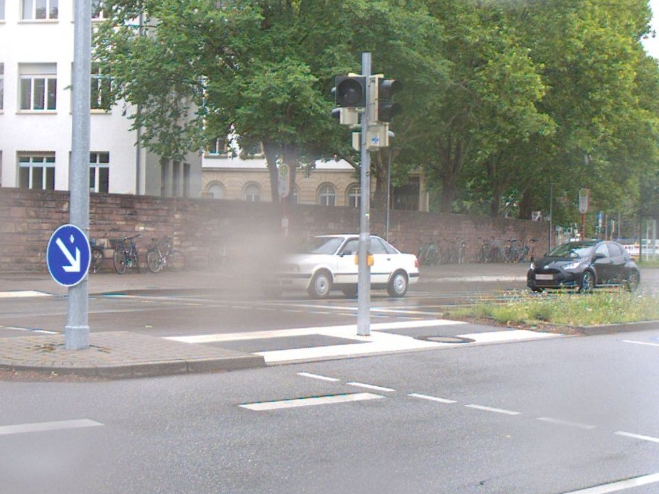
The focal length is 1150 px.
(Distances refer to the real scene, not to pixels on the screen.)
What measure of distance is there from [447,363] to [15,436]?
5.94 metres

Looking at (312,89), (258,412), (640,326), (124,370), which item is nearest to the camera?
(258,412)

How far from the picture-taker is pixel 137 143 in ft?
151

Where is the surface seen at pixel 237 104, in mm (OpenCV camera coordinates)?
(-2977, -4387, 36843)

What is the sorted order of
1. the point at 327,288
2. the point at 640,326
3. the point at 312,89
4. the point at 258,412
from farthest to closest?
the point at 312,89 > the point at 327,288 > the point at 640,326 > the point at 258,412

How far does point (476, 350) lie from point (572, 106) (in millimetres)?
36255

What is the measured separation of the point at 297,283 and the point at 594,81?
24.3 meters

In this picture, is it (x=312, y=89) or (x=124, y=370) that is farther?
(x=312, y=89)

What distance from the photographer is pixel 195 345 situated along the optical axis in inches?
477

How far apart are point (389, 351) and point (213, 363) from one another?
8.57 ft

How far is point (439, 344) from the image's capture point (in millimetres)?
13922

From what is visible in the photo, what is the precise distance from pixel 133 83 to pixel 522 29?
17.5 m

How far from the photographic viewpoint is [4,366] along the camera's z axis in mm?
10217

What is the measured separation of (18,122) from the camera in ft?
153

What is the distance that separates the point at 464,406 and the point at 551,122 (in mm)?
41377

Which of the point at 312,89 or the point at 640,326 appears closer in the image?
the point at 640,326

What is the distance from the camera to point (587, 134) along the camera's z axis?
5544cm

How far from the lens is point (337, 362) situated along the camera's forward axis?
1213 centimetres

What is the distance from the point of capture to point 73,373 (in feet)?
33.4

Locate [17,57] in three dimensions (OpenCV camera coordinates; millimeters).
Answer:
(-12927, -7479, 46563)

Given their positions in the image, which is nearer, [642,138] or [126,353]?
[126,353]

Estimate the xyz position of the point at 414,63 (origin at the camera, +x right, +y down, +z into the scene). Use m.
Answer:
(2.77, -5.72, 37.64)

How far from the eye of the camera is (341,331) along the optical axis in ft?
49.0
